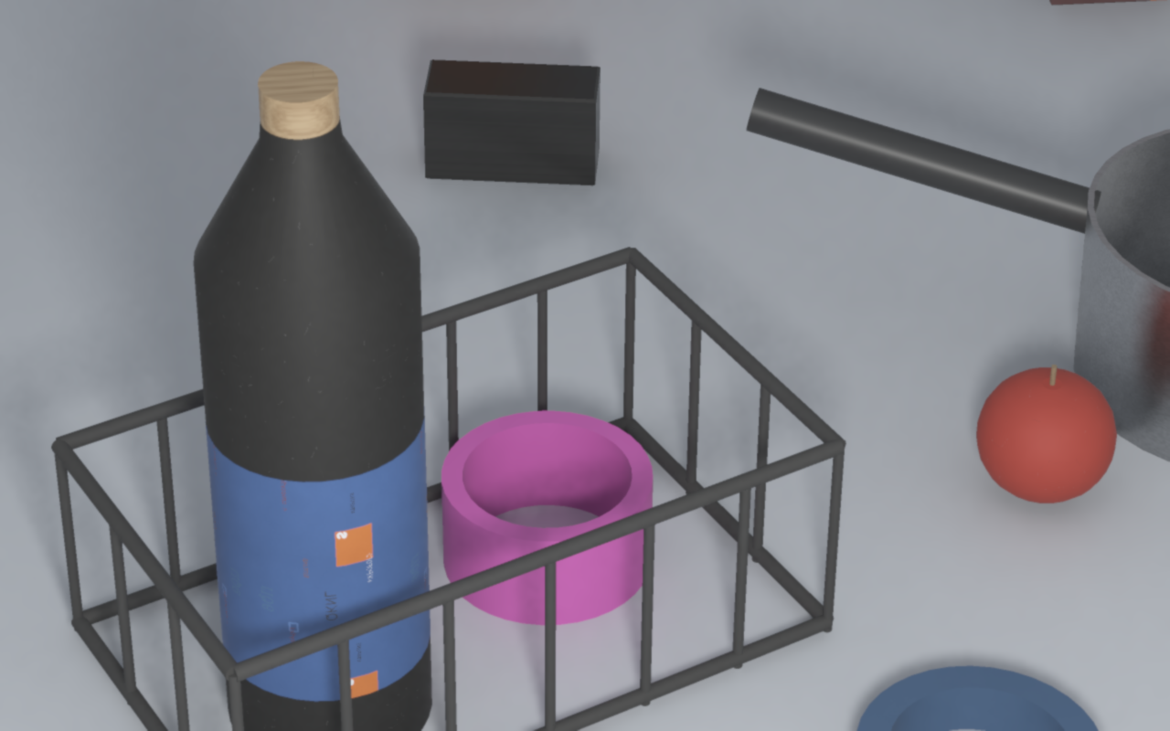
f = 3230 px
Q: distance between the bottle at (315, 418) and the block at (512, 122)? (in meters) The distance of the bottle at (315, 418) from the block at (512, 122) is about 0.48 meters.
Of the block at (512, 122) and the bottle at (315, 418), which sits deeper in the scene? Comparing the block at (512, 122) with the bottle at (315, 418), the object at greater depth is the block.
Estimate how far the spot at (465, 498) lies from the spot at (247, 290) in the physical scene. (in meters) Going straight from the spot at (247, 290) to the spot at (465, 498) covers 0.24 meters.
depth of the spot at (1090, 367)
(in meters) From where the picture was taken, the spot at (1090, 367) is about 1.55 meters away.
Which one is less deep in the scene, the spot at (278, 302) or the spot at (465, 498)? Of the spot at (278, 302) and the spot at (465, 498), the lower depth value goes to the spot at (278, 302).
